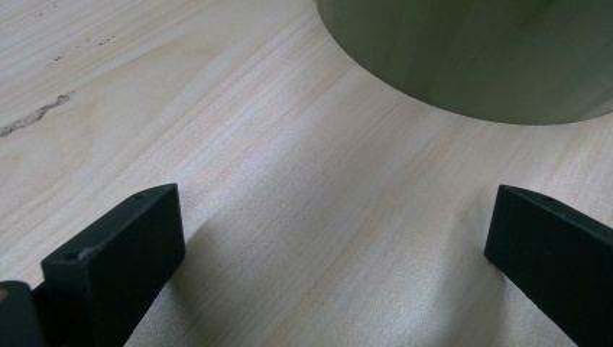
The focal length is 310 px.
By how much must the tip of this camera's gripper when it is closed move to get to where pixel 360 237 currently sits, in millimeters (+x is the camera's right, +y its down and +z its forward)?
(8, 13, -13)

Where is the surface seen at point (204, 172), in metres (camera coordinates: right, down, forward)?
(-0.036, 0.000, 0.111)

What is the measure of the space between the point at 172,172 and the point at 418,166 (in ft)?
0.29

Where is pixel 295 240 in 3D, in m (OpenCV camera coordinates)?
(-0.004, 0.021, 0.101)

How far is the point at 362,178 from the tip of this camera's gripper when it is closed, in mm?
12

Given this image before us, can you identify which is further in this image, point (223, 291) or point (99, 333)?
point (223, 291)

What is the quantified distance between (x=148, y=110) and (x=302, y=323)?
0.320ft

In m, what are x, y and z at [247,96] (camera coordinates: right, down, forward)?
(-0.024, -0.031, 0.126)

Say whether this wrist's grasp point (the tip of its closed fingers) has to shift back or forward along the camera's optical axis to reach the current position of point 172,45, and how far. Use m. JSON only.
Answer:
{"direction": "forward", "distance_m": 0.026}

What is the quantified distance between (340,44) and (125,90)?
9.3cm

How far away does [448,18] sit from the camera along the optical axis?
9.3cm

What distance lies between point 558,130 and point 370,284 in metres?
0.10

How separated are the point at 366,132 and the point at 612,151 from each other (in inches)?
3.56

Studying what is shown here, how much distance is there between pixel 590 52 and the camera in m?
0.09

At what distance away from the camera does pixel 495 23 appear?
8.8 centimetres

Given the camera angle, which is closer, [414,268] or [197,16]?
[414,268]

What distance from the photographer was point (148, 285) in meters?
0.07

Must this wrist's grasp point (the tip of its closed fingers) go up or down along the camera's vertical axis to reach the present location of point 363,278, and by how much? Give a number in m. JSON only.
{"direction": "down", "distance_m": 0.024}

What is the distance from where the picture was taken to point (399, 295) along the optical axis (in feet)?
0.31

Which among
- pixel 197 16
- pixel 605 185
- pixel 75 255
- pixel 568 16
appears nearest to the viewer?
pixel 75 255

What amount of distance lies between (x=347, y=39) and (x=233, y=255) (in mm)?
97

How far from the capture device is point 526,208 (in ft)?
0.25

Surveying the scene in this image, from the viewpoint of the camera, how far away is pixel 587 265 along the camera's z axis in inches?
2.43

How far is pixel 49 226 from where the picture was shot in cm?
10.2

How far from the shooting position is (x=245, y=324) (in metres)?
0.09

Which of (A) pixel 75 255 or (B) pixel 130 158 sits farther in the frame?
(B) pixel 130 158

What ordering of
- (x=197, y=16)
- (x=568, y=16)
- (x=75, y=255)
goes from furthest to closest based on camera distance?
(x=197, y=16) > (x=568, y=16) > (x=75, y=255)
